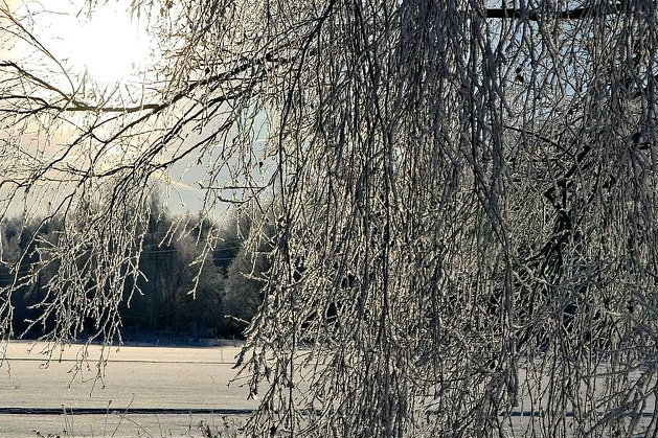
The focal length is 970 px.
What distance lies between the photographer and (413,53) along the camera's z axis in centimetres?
241

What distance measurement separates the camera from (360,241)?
2.49 metres

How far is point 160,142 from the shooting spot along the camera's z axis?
15.4 ft

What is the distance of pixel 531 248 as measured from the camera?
13.7 feet

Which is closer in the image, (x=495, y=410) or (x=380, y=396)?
(x=380, y=396)

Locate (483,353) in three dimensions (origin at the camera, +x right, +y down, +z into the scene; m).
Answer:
(0.57, 0.50, 3.58)

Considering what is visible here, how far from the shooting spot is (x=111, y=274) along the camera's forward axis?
4825mm

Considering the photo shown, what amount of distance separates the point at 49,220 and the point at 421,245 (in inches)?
109

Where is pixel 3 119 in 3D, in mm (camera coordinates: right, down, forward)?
(-1730, -534, 5376)

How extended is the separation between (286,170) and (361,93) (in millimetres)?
550

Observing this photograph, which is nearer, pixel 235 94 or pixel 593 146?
pixel 593 146

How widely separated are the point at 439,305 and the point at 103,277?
2.58m

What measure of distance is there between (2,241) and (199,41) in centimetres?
181

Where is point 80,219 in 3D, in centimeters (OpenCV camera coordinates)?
(-125, 0, 505)

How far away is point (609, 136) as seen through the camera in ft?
8.48

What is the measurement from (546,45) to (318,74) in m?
0.63

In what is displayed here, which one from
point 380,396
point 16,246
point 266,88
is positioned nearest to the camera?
point 380,396

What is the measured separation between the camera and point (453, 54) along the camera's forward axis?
2.34 m

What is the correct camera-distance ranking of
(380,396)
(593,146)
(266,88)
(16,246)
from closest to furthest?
(380,396), (593,146), (266,88), (16,246)

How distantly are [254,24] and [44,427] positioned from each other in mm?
10738

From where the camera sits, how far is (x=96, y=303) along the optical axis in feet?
15.6

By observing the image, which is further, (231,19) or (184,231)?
(184,231)

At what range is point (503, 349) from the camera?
8.88 feet
